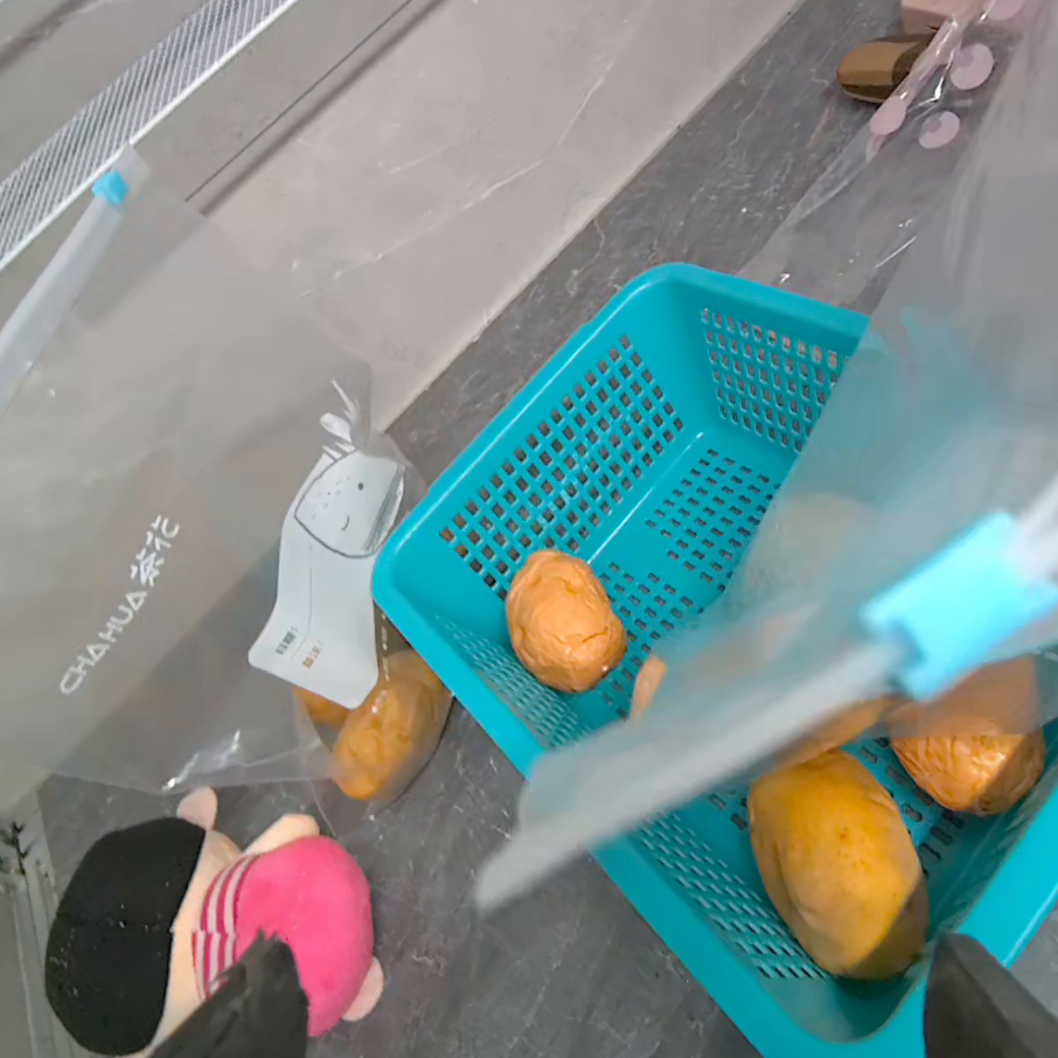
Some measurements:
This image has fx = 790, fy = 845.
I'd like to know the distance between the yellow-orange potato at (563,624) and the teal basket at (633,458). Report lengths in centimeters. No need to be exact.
The distance is about 13 centimeters.
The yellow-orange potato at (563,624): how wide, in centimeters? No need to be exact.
It measures about 6 centimeters.
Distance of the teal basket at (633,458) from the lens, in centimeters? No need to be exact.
It's 52 centimeters away.
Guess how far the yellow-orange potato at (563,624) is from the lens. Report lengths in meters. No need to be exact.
Around 0.43 meters.
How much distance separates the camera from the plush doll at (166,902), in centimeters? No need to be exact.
Its depth is about 42 centimeters.
